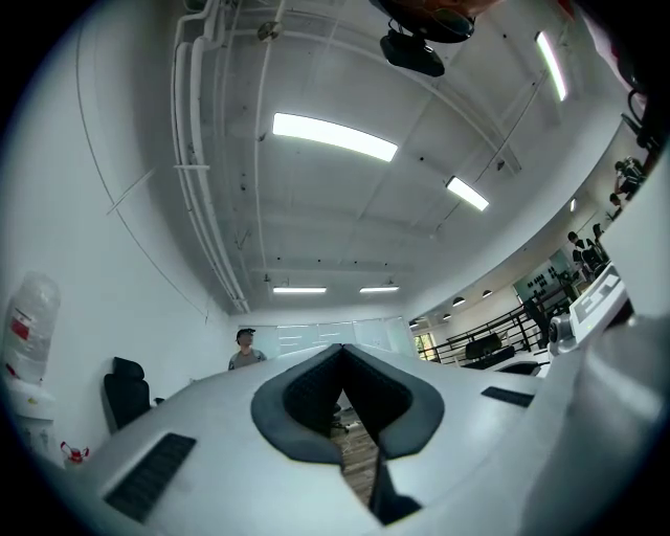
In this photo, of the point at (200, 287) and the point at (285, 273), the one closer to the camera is the point at (200, 287).
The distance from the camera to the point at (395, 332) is 4.8 metres.
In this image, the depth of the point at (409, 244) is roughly 4.0 metres.
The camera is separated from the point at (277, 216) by 2.6 metres.
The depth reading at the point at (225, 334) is 3.1 metres.
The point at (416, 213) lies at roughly 3.1 metres from the camera.
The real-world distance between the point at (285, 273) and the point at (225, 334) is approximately 2.1 metres.
